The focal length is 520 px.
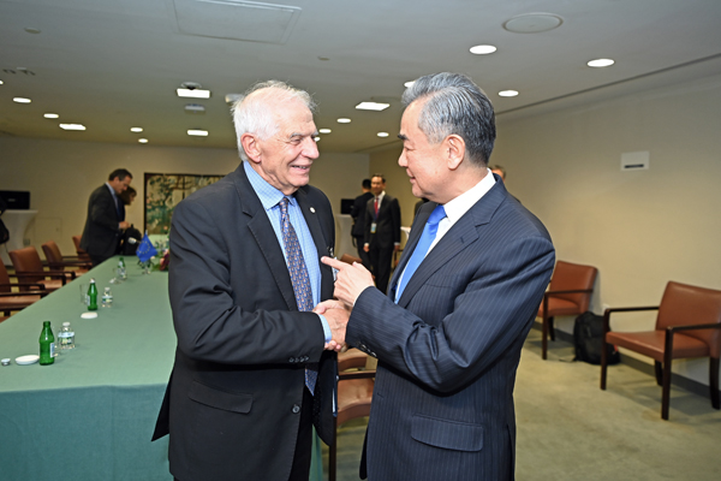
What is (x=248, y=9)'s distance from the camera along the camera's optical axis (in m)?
3.30

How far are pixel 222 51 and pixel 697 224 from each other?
4.65 meters

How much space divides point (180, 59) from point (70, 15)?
4.00ft

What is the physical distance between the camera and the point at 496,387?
1.42m

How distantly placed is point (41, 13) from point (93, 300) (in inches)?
77.6

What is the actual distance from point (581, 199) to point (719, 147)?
5.92 ft

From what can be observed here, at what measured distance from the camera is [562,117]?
21.9ft

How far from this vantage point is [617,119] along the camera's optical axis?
5.85 meters

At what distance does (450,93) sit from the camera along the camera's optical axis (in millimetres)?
1419

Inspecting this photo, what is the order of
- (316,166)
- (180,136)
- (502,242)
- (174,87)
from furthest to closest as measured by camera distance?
(316,166)
(180,136)
(174,87)
(502,242)

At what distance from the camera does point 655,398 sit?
466cm

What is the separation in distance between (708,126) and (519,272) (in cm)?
470

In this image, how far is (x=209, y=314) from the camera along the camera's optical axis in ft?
4.35

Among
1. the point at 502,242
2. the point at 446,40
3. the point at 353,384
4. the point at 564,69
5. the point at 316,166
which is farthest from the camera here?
the point at 316,166

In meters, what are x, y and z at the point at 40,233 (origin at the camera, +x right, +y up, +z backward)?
(-8.12, 0.17, -13.09)

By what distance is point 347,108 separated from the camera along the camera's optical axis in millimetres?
7254

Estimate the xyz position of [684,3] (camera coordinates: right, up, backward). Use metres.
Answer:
(1.88, 1.38, -3.00)

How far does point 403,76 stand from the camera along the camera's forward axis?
5.16 m

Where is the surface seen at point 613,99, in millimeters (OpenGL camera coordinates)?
(2873, 1604, -5863)

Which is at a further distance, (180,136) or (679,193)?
(180,136)

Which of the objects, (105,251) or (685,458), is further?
(105,251)

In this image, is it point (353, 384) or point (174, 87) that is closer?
point (353, 384)

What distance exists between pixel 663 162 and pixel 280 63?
13.0 ft
